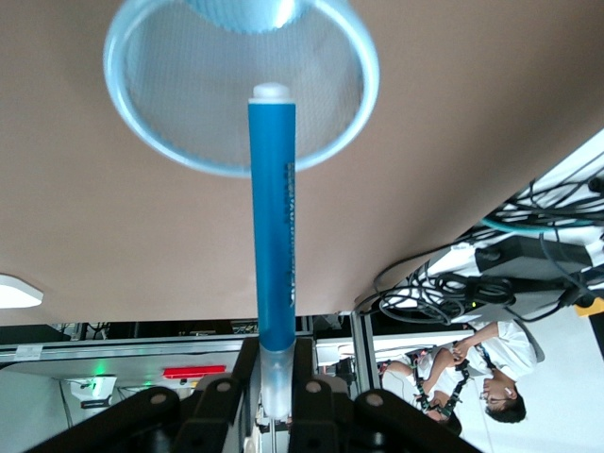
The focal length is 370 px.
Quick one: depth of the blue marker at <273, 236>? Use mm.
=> 121 millimetres
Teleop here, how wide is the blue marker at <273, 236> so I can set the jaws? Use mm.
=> 14 millimetres
